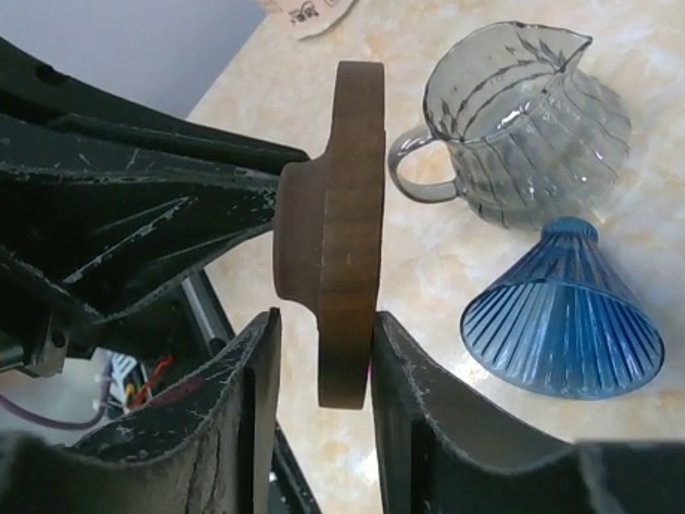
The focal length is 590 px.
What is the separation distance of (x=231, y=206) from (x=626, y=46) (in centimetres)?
32.0

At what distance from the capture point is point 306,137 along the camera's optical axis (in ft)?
1.803

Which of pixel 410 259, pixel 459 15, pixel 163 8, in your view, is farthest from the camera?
pixel 163 8

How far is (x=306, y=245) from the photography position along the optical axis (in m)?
0.147

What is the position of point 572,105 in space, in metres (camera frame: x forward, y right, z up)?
(0.310, 0.123, 0.081)

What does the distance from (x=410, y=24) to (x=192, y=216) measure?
1.332 feet

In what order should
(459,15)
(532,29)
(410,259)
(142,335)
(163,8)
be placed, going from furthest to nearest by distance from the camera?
(163,8)
(142,335)
(459,15)
(410,259)
(532,29)

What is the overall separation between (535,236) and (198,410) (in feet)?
1.047

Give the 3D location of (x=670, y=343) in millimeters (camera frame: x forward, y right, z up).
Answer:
(299, 169, -44)

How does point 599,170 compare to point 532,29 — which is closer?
point 532,29

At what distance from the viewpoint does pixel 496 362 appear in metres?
0.323

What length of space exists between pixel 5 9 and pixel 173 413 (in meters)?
0.679

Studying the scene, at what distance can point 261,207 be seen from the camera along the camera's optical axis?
0.581 ft

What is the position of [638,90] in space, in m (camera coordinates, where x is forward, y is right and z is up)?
(0.360, 0.184, 0.104)

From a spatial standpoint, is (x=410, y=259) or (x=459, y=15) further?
(x=459, y=15)

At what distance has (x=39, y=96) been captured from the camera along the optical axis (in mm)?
153

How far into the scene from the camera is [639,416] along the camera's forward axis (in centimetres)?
29.6

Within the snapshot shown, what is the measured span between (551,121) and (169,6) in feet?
1.753

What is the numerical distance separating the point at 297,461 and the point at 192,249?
0.275m

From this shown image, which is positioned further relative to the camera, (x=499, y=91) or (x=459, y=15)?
(x=459, y=15)

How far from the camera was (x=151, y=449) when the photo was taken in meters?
0.069

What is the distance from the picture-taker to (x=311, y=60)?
589 mm

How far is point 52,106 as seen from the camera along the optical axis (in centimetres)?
15.4
